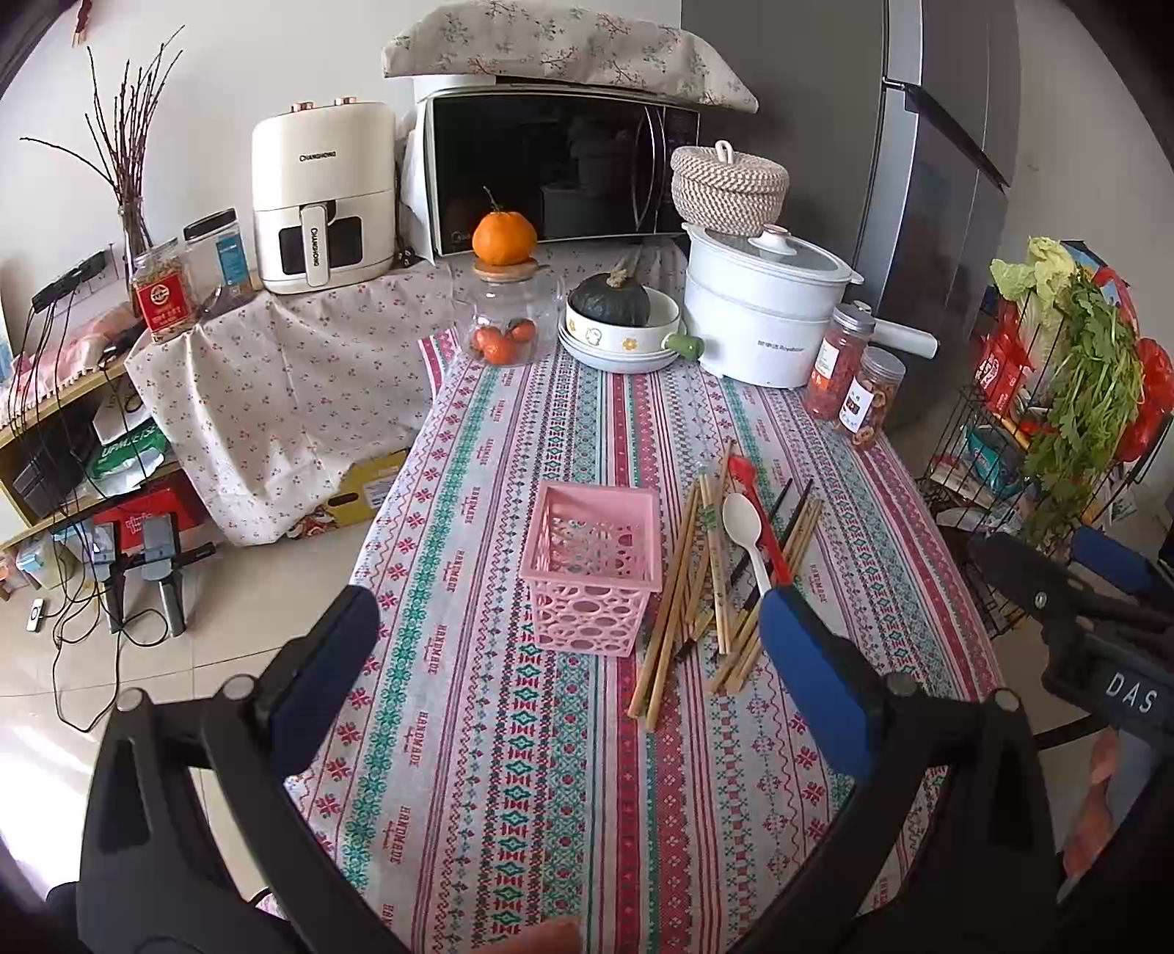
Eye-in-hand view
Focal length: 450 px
### What's the 3D distance the dark squash near column 613, row 296 to the red spoon near column 743, row 472?
26.1 centimeters.

### is the dark squash near column 613, row 296 thinner than 20 centimeters across
Yes.

### Say the depth of the dark squash near column 613, row 296.
52.4 centimeters.

### Estimate, in the real 3D scene, the distance from the pink perforated basket near column 593, row 541 to the white plastic spoon near column 739, row 514.
15.5 centimeters.

### I want the one farther from the camera, the red spoon near column 743, row 472 or the pink perforated basket.
The red spoon.

